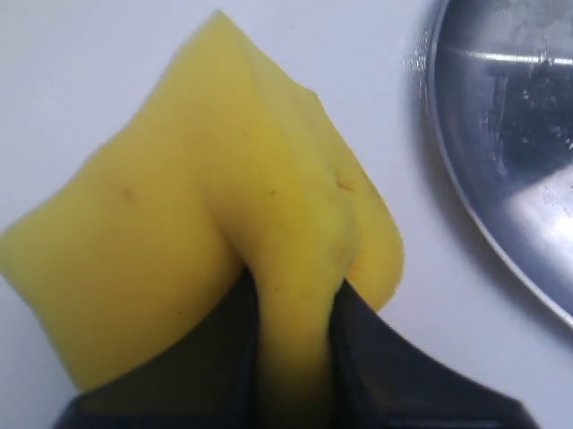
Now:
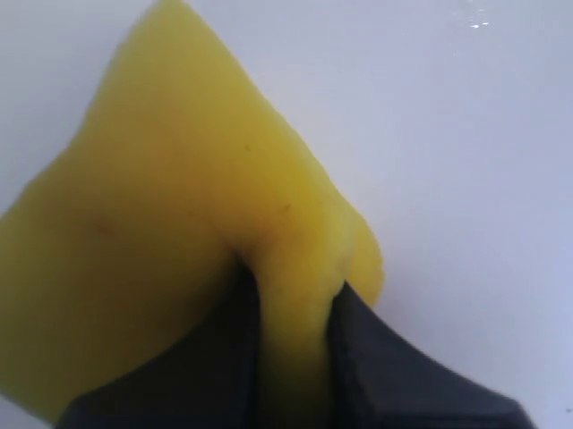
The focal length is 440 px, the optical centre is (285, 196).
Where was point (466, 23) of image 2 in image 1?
out of view
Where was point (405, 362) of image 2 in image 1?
on the gripper
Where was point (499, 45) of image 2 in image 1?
out of view
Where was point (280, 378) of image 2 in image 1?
moved
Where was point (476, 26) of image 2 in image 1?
out of view
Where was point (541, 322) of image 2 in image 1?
out of view
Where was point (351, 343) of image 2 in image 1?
on the gripper
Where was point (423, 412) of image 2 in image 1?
on the gripper
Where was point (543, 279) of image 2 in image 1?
out of view
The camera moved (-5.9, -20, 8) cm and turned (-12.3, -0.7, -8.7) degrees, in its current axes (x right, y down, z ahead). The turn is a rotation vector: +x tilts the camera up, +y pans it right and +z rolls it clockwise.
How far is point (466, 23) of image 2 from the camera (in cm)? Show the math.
In image 1: out of view, so can't triangulate
Depth: about 14.5 cm
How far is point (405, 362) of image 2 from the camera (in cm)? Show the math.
In image 1: it moves with the camera, so can't triangulate
Depth: about 7.3 cm
